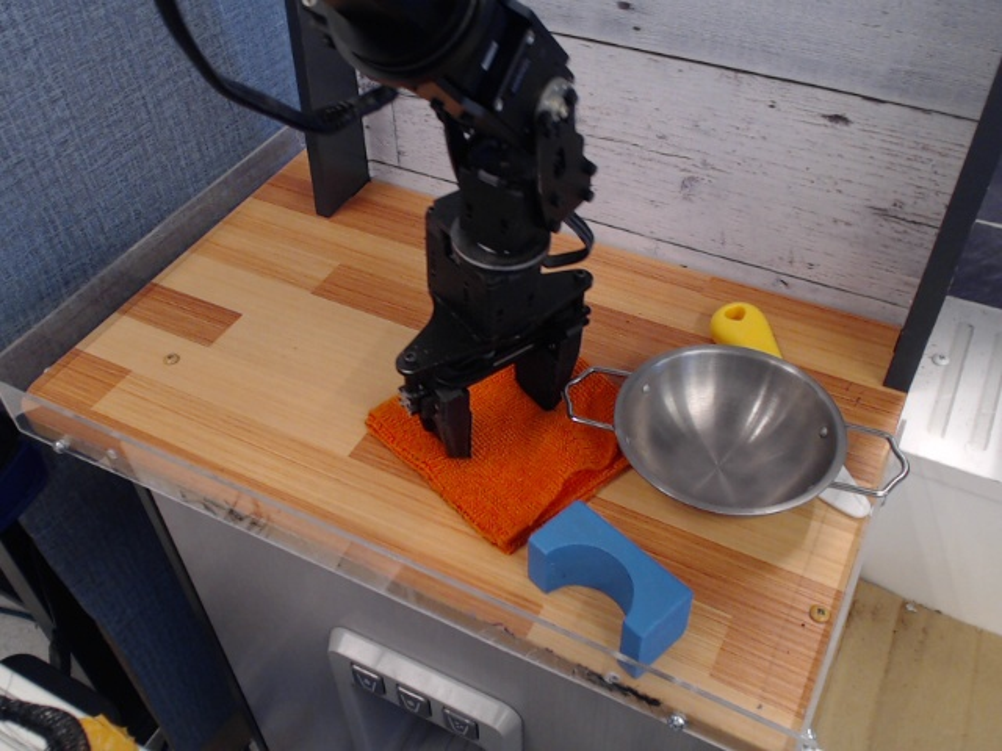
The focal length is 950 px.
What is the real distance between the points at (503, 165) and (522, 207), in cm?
1.7
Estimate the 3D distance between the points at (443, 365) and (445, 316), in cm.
2.7
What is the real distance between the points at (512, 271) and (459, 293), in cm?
3.8
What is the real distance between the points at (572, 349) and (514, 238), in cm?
9.0
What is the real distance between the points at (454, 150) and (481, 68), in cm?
6.9
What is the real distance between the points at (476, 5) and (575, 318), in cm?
19.8
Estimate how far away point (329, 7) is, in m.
0.25
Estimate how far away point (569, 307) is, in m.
0.43
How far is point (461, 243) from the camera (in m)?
0.37
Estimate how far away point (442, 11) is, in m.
0.25
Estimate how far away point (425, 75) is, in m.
0.27
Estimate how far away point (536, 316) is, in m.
0.41
